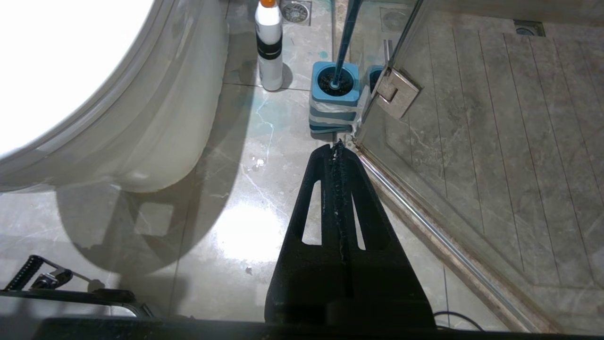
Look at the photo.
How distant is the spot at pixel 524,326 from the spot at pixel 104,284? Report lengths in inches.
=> roughly 33.5 inches
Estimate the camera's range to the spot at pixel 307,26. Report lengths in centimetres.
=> roughly 90.2 centimetres
